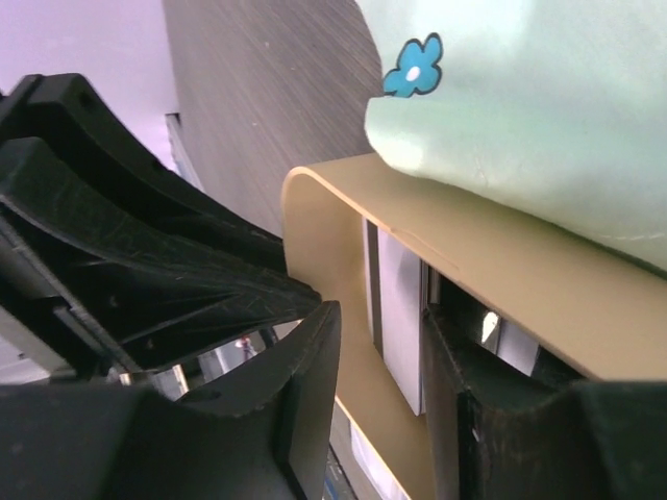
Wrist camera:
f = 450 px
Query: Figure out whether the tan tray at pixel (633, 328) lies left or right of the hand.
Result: To reach the tan tray at pixel (633, 328), the hand has to go right.
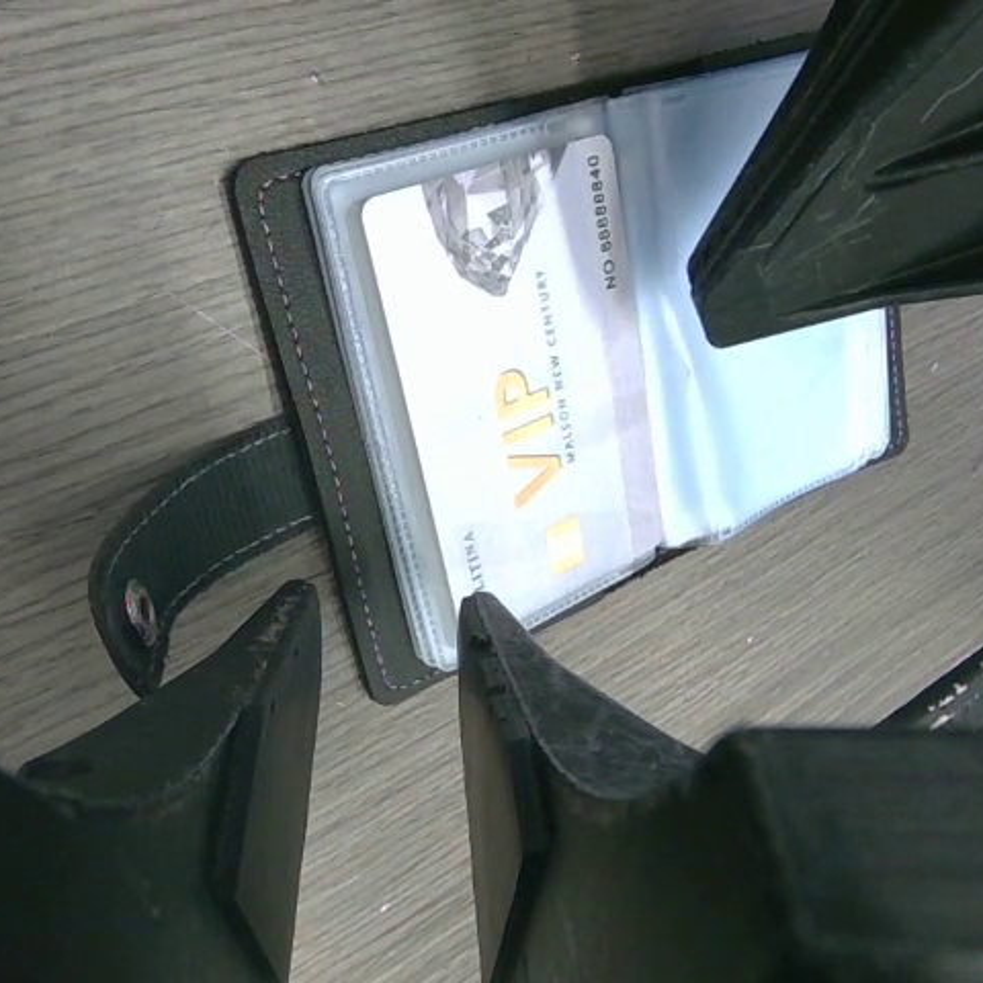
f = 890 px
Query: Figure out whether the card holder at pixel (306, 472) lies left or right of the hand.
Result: To reach the card holder at pixel (306, 472), the hand has to go left.
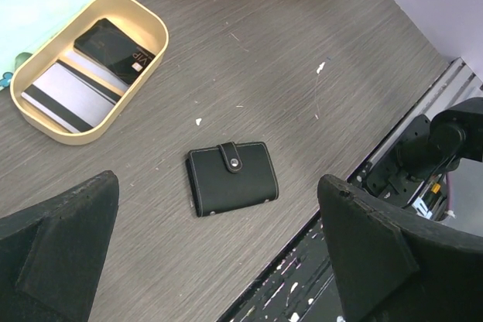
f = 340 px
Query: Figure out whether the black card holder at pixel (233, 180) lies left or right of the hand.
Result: To reach the black card holder at pixel (233, 180), the hand has to go right.
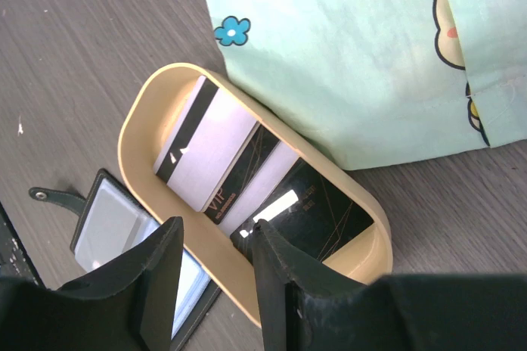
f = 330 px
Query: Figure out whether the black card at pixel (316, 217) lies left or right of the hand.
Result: To reach the black card at pixel (316, 217), the hand has to go right.
